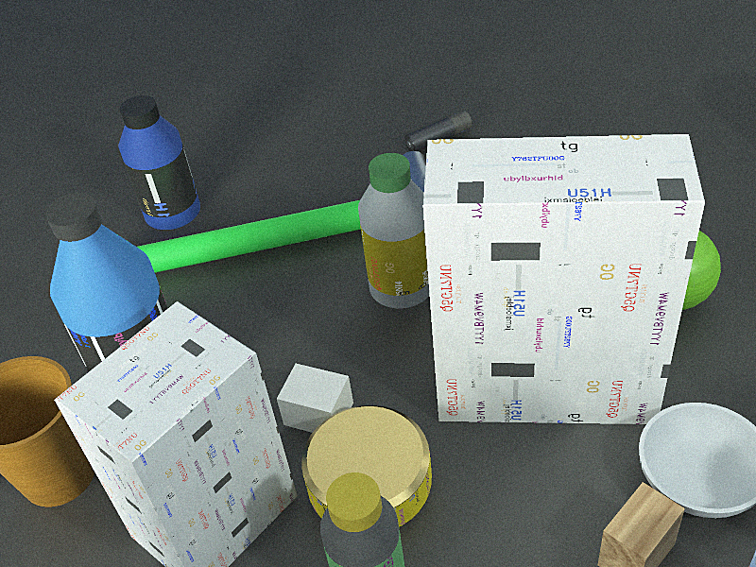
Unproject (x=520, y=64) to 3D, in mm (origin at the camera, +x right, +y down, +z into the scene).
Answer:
(147, -227, 971)

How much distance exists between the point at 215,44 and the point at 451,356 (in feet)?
1.921

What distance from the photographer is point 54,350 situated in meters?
0.753

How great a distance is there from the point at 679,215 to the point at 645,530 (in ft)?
0.613

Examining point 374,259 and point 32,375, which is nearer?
point 32,375

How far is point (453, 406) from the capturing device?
656 mm

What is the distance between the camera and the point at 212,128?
0.942 metres

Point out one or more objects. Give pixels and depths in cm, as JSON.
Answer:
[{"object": "battery", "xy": [438, 130], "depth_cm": 88.1}, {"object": "can", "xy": [372, 454], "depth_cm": 61.6}]

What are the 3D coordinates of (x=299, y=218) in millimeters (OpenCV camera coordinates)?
(-67, -55, 798)

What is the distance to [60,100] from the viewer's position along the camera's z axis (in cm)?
100.2

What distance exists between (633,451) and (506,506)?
3.86 inches

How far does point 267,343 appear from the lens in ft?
2.419

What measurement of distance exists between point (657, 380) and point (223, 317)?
343 millimetres

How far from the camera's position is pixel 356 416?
0.638 meters

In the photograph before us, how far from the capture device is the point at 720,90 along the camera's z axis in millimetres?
911

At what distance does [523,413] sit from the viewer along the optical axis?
2.150ft

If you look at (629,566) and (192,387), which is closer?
(192,387)
